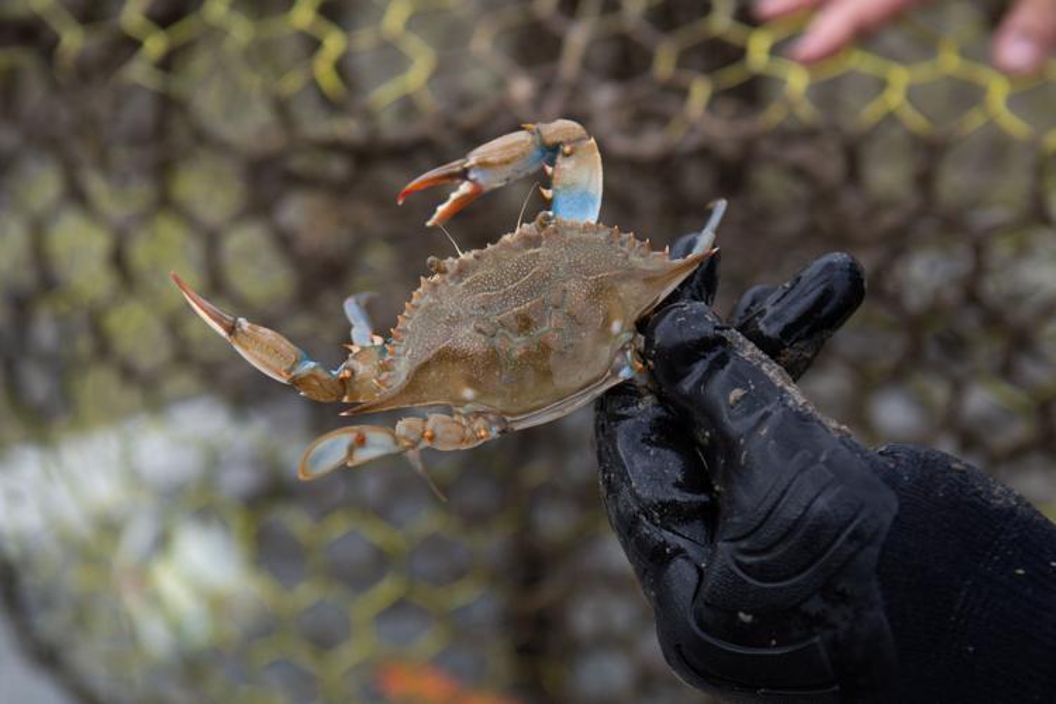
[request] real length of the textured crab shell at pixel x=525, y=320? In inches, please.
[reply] 3.9 in
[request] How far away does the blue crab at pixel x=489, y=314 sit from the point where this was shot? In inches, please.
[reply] 15.6 in
